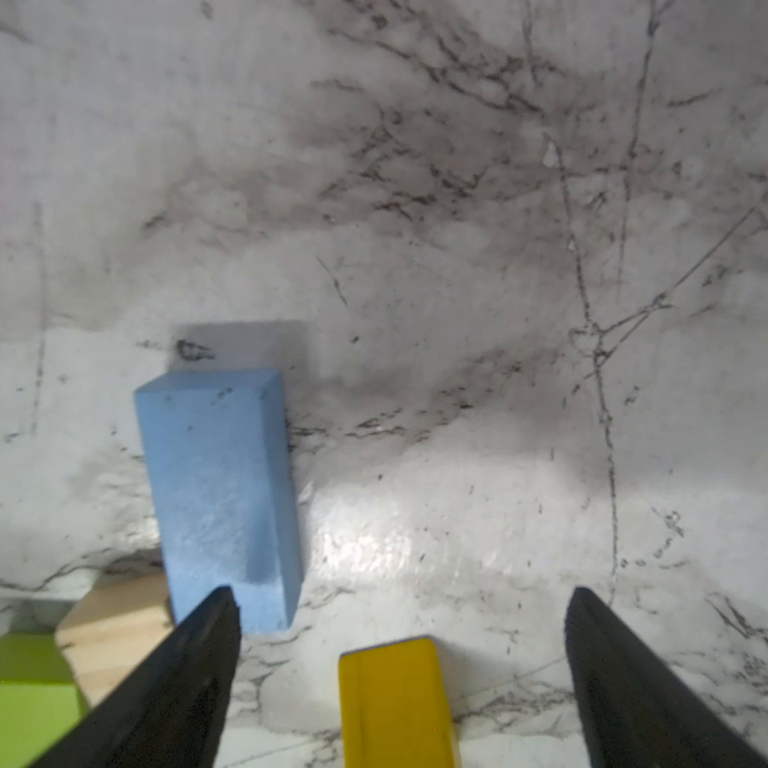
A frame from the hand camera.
Question: To help someone find the yellow cube at [394, 702], should I tell them to look right of the tan cube at [117, 625] in the image? Answer in JSON.
Answer: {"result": "yes"}

Question: In the camera image, does the tan cube at [117, 625] fail to be on the gripper's left? Answer in JSON.
Answer: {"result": "no"}

Question: Which is nearer the left edge of the frame, the yellow cube at [394, 702] or the light blue brick at [211, 417]? Answer in JSON.
Answer: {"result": "the light blue brick"}

Question: Should a person facing the camera turn right to look at the light blue brick at [211, 417]? Answer in JSON.
Answer: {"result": "yes"}

